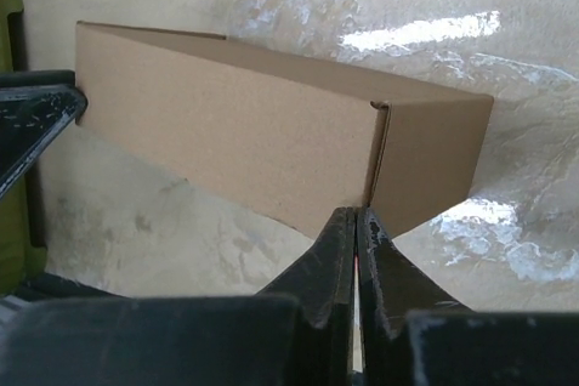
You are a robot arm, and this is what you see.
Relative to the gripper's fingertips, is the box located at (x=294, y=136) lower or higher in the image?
Higher
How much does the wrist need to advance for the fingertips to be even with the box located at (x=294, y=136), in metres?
~0.025 metres
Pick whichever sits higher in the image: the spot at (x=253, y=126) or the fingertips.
The spot at (x=253, y=126)
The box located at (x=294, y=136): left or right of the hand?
Left
